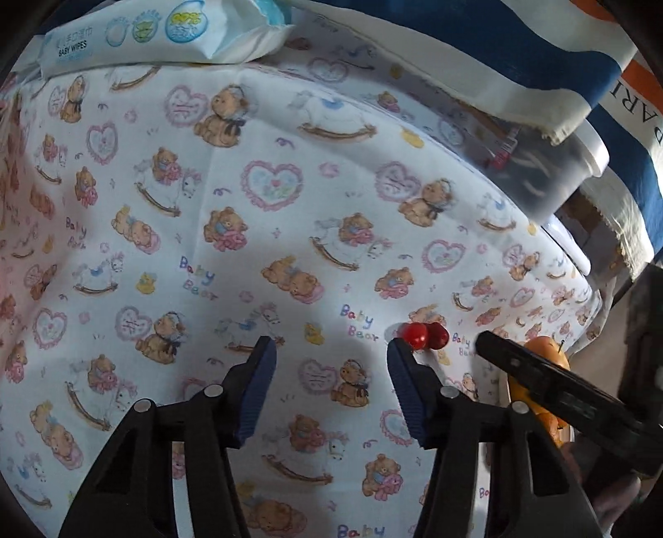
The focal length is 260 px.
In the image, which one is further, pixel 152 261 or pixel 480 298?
pixel 480 298

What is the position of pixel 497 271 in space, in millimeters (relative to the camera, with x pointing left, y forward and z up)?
(-147, 190, 4)

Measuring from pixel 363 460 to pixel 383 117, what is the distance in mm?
209

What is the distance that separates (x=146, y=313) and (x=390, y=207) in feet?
0.574

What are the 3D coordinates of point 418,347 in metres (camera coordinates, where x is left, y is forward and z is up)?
(-0.076, 0.204, -0.062)

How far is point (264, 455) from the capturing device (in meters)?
0.113

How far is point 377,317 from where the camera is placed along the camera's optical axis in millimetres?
214

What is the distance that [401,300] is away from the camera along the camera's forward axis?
20.8 cm

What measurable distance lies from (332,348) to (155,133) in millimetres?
190

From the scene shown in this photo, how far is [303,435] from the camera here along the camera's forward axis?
0.428 ft

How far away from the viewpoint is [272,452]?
0.116 m

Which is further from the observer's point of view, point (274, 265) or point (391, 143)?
point (274, 265)

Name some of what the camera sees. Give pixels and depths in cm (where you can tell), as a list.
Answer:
- apple (543, 345): 18.7 cm
- striped cloth (476, 49)

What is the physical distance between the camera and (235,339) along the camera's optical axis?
15.6cm

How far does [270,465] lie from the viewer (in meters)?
0.110

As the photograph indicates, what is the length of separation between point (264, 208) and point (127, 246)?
11.8 cm

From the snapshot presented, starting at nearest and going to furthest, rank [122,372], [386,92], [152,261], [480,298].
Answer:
[122,372] → [152,261] → [386,92] → [480,298]

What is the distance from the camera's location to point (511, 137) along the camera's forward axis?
0.513 feet
